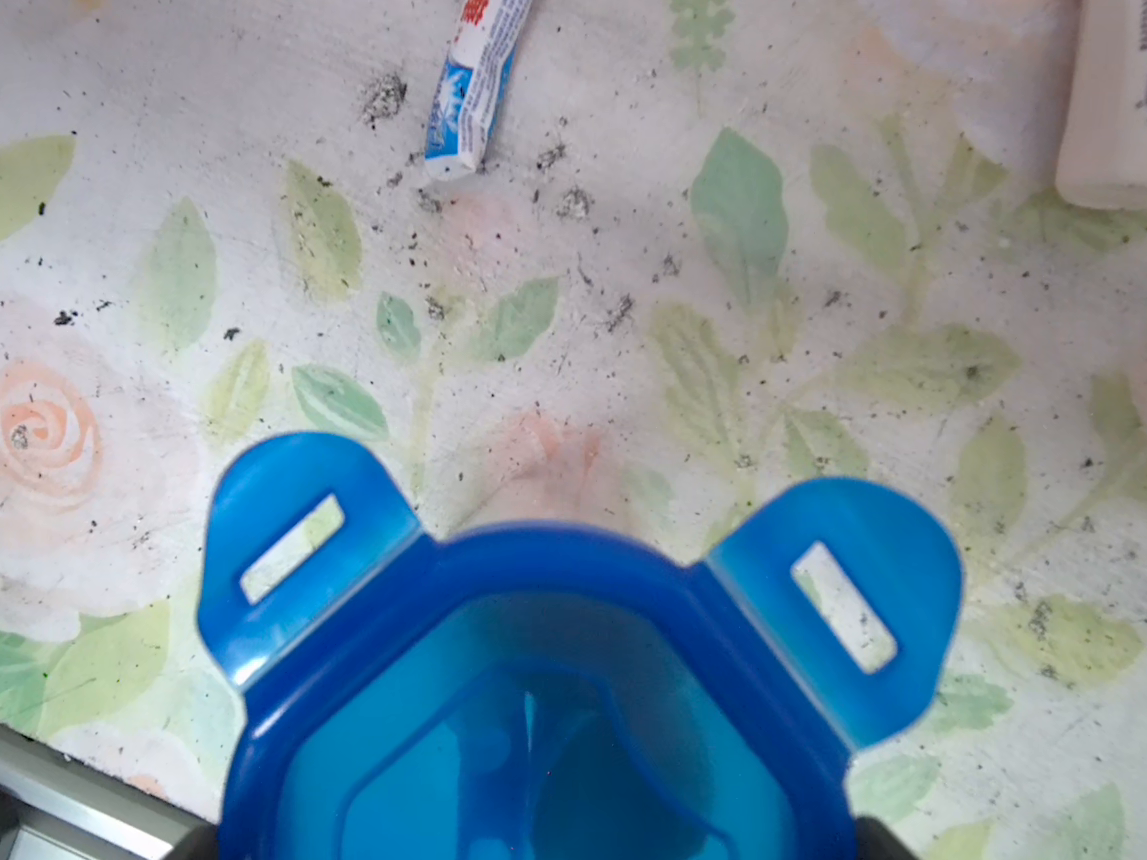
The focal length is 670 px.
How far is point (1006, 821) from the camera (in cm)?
24.5
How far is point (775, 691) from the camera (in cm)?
8.8
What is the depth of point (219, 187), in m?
0.22
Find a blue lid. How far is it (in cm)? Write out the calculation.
Position in the image: (524, 629)
Endpoints: (240, 736), (888, 736)
Size in pixels = 888 - 240 = 648 px
Real size ≈ 8.8 cm
Distance = focal length · real size / size in pixels = 670 · 8.8 / 648 = 9.1 cm
